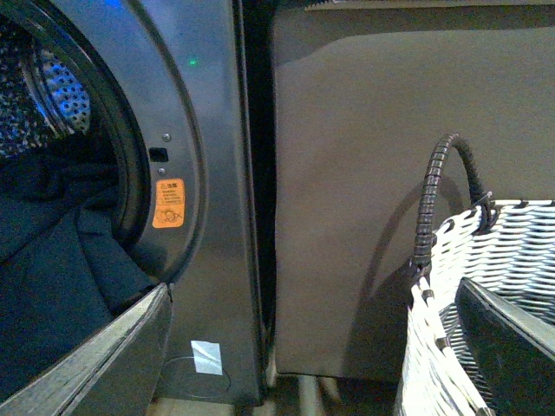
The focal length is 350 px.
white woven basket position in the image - (441, 346)
